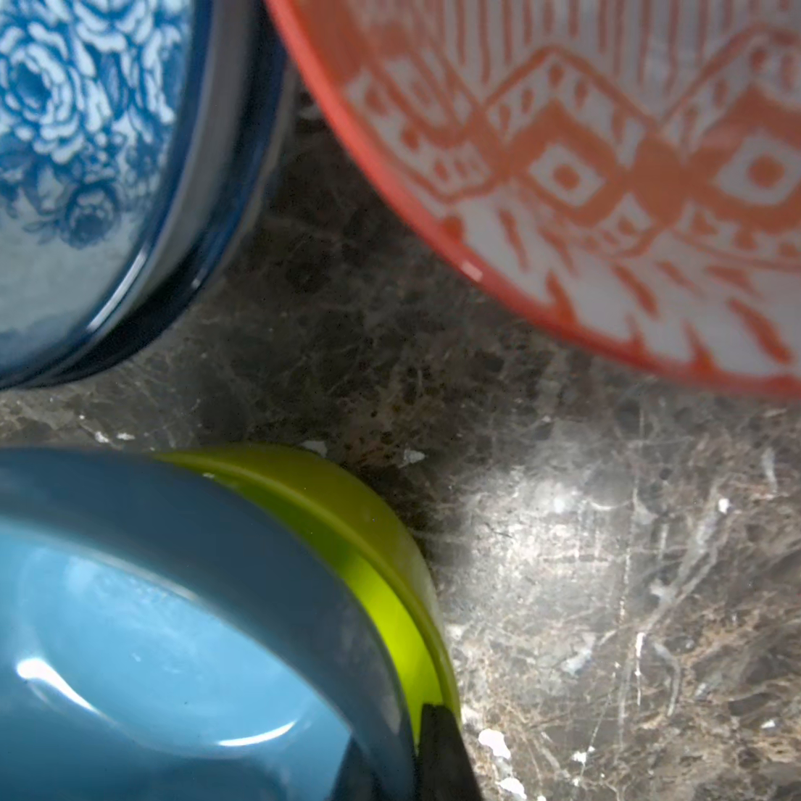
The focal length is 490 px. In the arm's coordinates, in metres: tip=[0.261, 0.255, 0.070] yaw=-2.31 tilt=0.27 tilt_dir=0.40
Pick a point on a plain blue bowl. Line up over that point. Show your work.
Plain blue bowl: at (40, 660)
Going straight down, the gripper lands at: (448, 557)
Gap right in the picture ≈ -0.078 m
Gap up in the picture ≈ 0.003 m
Picture right, in the arm's axes = (cos(yaw), sin(yaw)) = (cos(-2.31), sin(-2.31)) = (-0.674, -0.739)
Picture up, in the arm's axes = (-sin(yaw), cos(yaw)) = (0.739, -0.674)
Move = gap right · picture right + gap up · picture up = -0.078 · (-0.674, -0.739) + 0.003 · (0.739, -0.674) = (0.055, 0.056) m
Target = tip + move = (0.261, 0.255) + (0.055, 0.056) = (0.316, 0.311) m
Distance to move = √(0.055² + 0.056²) = 0.078 m
Already lined up (within 0.02 m)? 0.078 ≥ 0.02, so no
